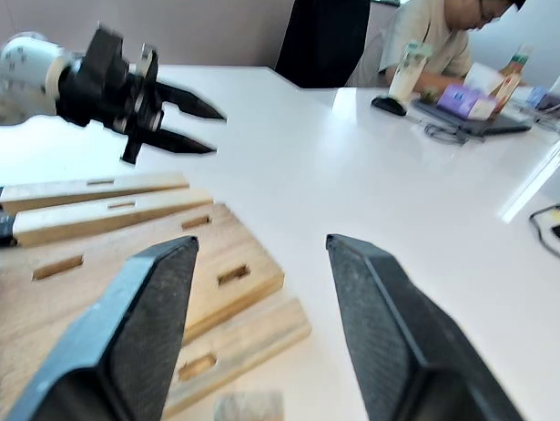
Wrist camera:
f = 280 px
Prompt: closer one? point (554, 411) / point (444, 170)
Response: point (554, 411)

Prompt: what is distance of point (98, 102) to the camera
In m, please. Just the number.
Response: 0.273

Prompt: Report the depth value at point (71, 276). In m, please. Just the number.
Response: 0.234

Prompt: Tell me the distance between the camera and point (261, 328). In m, please. Just the number.
Response: 0.231

Prompt: Give the depth of point (63, 222) relative to the camera. In m, please. Just the number.
Response: 0.289

Prompt: Could you estimate how far point (225, 200) is from the camera, in m? Just the number.
Response: 0.391

